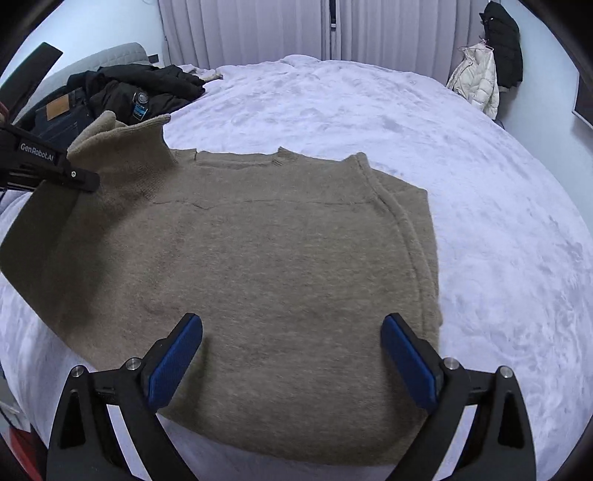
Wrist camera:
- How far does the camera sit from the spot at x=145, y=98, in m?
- Close to 0.429 m.
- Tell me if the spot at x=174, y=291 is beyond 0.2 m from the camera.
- no
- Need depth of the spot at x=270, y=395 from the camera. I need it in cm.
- Maybe 10.6 cm.
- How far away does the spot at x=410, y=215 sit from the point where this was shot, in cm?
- Close to 18.7 cm.
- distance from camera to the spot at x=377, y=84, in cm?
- Depth: 52.4 cm.
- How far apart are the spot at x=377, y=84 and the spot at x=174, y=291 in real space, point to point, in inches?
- 29.7 in or so.
